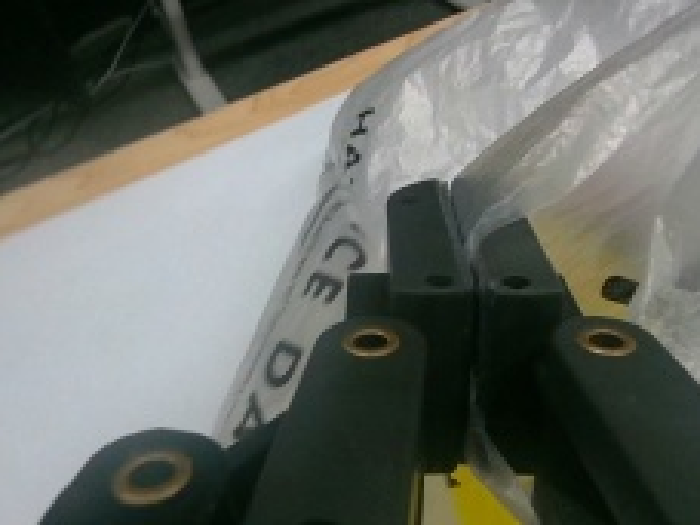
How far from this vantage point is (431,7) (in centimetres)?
187.9

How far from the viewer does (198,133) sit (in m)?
0.440

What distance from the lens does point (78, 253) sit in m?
0.346

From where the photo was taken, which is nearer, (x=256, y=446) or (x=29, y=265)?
(x=256, y=446)

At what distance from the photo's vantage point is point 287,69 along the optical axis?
174.7 cm

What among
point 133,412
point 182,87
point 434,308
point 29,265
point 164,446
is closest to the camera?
point 164,446

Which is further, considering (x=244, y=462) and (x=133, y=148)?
(x=133, y=148)

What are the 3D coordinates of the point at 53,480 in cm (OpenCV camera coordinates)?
(-10.9, 8.1, 25.6)

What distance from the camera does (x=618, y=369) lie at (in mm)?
71

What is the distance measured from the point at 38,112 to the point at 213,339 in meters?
1.697

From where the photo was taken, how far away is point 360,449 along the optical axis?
0.062 metres

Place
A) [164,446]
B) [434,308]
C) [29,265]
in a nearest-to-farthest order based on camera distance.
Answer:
[164,446] < [434,308] < [29,265]

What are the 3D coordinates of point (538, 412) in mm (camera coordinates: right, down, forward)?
(25, 20, 85)

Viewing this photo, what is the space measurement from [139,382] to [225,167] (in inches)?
5.63

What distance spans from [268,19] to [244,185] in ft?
5.707

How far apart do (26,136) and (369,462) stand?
1.856 meters

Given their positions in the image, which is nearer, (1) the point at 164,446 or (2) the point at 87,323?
(1) the point at 164,446

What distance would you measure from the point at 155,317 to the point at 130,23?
1728 millimetres

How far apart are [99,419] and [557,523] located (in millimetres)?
231

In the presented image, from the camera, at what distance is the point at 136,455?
0.211 ft

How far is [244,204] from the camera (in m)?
0.354

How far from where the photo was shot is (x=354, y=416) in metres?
0.067

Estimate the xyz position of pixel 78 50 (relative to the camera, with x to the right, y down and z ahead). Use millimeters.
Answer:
(-742, -583, 1886)
